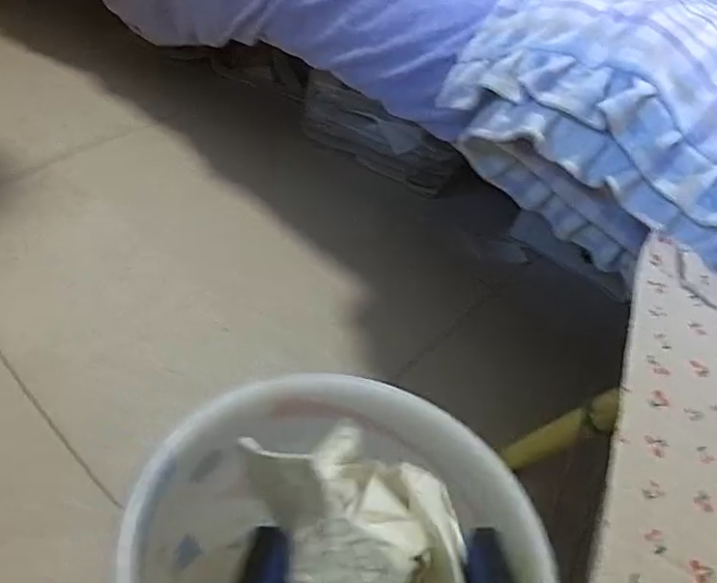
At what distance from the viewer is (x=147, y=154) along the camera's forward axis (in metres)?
0.867

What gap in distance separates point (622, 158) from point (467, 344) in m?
0.359

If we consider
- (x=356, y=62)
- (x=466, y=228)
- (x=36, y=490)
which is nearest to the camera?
(x=36, y=490)

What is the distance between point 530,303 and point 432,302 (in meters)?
0.172

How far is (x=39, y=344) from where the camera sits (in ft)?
1.912

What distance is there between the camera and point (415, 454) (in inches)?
10.97

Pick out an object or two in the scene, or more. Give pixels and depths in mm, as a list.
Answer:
- white bin [168,485]: 219 mm

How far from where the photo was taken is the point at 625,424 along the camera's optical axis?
29.7 centimetres

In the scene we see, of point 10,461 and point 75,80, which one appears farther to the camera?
point 75,80

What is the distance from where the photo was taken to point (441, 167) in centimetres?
95.2

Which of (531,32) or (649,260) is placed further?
(531,32)

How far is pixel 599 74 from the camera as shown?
0.464 m

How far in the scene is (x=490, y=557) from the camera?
103 mm

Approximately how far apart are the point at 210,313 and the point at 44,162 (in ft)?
1.293

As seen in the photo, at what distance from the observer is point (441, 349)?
2.448 ft

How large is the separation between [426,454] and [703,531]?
161 millimetres

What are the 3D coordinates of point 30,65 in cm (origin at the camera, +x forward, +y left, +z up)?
(99.6, 64.2, 47.7)

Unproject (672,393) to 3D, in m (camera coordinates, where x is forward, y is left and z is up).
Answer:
(0.329, -0.195, -0.057)
